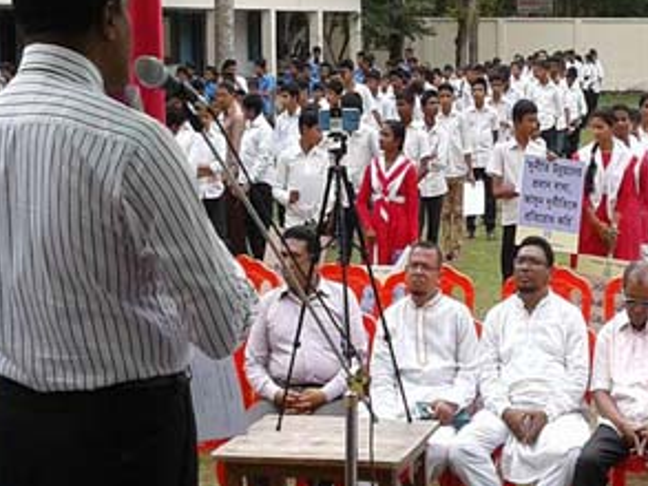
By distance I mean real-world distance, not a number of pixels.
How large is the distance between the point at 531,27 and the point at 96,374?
3965 cm

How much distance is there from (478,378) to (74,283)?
3.96 m

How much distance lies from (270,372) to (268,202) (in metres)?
5.31

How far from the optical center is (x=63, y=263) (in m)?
2.92

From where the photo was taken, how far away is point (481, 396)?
662 cm

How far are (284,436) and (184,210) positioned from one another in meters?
2.07

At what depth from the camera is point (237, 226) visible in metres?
12.7

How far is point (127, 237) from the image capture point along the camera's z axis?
2.91 m

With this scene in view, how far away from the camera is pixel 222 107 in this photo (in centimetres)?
1332

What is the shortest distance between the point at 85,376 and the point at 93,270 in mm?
212

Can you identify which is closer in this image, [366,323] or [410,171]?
[366,323]

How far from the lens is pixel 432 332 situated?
6809 millimetres

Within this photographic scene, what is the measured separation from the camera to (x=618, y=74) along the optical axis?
135 ft

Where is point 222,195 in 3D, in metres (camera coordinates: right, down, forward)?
(-0.84, -0.40, 12.42)

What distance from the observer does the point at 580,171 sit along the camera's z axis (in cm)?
935

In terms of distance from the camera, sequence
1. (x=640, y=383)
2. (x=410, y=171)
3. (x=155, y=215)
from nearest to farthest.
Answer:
(x=155, y=215)
(x=640, y=383)
(x=410, y=171)

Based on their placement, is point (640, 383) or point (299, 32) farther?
point (299, 32)

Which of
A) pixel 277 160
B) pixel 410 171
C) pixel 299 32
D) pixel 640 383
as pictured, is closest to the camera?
pixel 640 383

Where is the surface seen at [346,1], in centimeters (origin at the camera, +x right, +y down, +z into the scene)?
(59, -627, 3827)

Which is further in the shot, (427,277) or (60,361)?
(427,277)

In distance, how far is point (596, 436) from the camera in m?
6.03

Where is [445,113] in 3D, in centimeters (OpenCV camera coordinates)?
(124, -132, 1490)

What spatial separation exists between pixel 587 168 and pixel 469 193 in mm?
4272
